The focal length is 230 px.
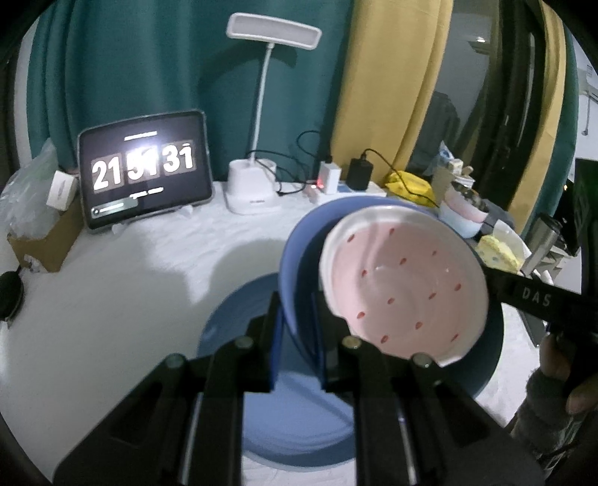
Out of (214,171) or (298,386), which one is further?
(214,171)

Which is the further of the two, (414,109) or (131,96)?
(414,109)

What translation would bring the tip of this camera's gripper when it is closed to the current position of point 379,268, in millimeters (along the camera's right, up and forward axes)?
(69, 12, 51)

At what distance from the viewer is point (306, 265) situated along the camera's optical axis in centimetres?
13.5

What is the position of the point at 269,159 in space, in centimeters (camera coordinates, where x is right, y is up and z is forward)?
(-5.9, 17.4, 46.3)

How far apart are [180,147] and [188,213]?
0.121m

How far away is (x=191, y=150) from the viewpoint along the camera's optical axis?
14.10 inches

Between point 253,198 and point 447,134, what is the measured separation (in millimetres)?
1227

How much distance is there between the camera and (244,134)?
1.357ft

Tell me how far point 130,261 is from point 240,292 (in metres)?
0.183

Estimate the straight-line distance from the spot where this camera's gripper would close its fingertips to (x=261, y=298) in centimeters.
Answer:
10.8

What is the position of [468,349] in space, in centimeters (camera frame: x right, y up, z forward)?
(9.7, -6.1, 9.1)

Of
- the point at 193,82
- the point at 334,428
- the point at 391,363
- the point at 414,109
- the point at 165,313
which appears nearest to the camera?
the point at 391,363

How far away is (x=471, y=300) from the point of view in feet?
0.403

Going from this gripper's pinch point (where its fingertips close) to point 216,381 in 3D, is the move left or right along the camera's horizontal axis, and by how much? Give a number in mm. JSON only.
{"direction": "left", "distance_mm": 24}

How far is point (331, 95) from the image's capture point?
42.8cm

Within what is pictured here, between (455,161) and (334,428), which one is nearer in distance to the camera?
(334,428)

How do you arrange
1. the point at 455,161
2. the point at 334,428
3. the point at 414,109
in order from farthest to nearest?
the point at 455,161 → the point at 414,109 → the point at 334,428

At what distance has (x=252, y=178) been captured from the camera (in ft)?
1.340

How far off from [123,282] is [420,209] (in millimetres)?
344

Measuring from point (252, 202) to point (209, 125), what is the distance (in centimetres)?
18.9

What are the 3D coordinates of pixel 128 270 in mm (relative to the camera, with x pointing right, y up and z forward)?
(-228, -40, 247)

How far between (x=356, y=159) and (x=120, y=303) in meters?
0.498

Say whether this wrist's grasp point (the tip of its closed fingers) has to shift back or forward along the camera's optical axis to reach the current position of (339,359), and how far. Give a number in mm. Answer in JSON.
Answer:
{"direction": "back", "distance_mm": 56}

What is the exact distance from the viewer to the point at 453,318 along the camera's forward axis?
128 millimetres

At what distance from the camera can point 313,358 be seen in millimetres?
94

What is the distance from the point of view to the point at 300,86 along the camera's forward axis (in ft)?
1.253
